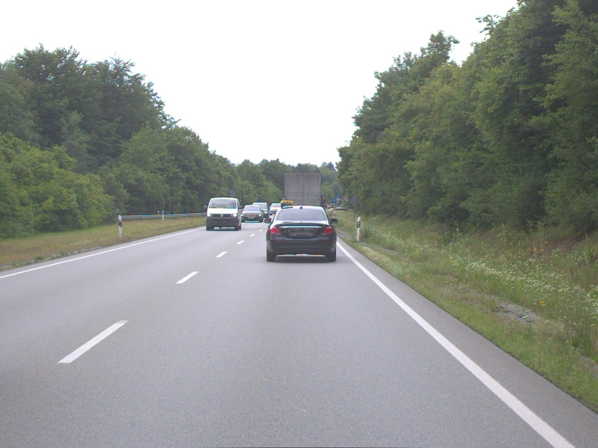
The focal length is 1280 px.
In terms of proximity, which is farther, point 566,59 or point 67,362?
point 566,59

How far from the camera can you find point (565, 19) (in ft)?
117

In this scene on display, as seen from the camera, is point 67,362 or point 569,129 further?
point 569,129

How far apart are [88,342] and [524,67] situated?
24.1 metres

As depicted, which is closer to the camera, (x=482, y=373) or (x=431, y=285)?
(x=482, y=373)

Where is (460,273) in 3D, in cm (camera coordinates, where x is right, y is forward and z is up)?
(363, 2870, -110)

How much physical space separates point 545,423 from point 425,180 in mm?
60011

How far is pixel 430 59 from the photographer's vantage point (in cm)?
7932

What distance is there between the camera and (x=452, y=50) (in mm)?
78946

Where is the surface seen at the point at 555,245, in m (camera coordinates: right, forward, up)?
(6.59, 32.80, -0.54)

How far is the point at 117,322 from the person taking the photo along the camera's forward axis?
1643 centimetres

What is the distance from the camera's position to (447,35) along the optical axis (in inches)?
3100

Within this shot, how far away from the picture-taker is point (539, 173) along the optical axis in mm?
37770

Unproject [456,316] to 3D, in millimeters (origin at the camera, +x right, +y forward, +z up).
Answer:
(2134, 17329, -1250)

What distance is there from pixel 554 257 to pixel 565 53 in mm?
6943

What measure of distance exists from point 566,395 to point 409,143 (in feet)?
193

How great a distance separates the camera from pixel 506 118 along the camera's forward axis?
36954 mm

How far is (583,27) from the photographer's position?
32.9m

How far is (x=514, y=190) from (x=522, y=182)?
34 centimetres

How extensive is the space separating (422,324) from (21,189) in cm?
6108

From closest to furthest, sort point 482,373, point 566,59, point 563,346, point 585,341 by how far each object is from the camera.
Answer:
point 482,373 → point 563,346 → point 585,341 → point 566,59

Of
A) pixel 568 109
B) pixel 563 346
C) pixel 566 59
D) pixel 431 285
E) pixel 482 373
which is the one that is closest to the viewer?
pixel 482 373

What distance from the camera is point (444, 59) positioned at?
3091 inches
